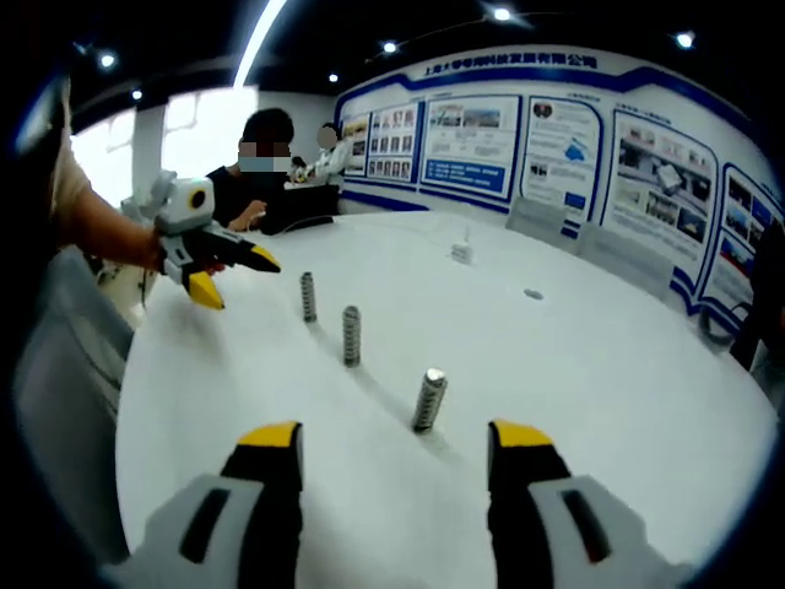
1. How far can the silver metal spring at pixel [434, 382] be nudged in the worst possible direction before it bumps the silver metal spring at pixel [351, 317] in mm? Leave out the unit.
81
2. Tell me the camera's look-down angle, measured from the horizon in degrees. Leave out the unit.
27
